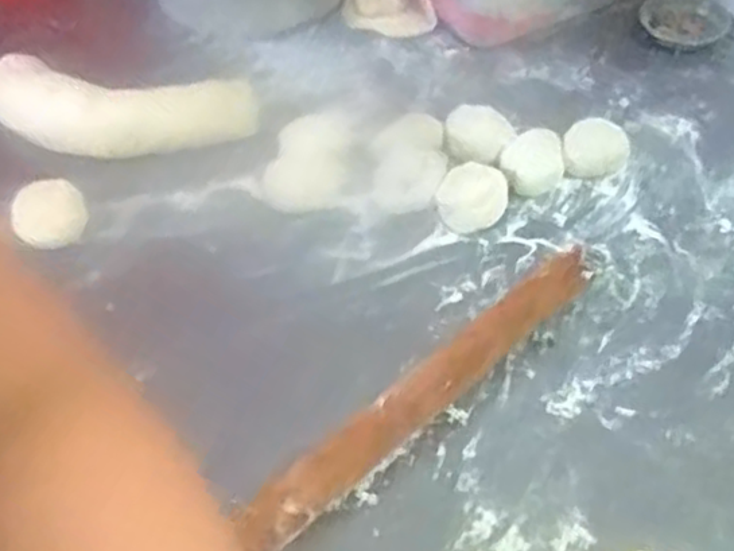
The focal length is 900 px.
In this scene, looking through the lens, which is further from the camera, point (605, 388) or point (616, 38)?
point (616, 38)

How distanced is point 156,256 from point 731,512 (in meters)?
0.454

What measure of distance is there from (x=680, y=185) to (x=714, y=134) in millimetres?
73

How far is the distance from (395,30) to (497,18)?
115 millimetres

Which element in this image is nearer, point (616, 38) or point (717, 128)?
point (717, 128)

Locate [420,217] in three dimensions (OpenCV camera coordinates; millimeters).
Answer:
(44, -47, 714)

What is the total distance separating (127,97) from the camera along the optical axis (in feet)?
2.639

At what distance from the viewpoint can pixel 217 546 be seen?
271 mm

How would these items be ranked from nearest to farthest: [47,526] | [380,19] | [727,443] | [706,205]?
[47,526] < [727,443] < [706,205] < [380,19]

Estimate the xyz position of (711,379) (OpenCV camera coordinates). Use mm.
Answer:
(231, 70, 578)

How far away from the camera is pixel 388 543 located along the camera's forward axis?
0.541 meters

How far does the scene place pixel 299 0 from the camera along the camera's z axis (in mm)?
916

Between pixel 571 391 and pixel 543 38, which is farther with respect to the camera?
pixel 543 38

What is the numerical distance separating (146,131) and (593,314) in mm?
426

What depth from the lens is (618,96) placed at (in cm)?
77.9

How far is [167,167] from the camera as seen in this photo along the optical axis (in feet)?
2.614

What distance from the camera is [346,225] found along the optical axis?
0.728 m

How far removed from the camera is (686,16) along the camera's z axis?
826 mm

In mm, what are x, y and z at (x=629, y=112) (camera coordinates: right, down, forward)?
(233, -145, 770)

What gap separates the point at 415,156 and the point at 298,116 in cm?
13.7

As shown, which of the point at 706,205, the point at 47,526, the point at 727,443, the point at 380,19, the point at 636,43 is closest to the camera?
the point at 47,526

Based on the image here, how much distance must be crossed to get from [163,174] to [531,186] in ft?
1.035

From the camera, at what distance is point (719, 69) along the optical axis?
2.595 feet
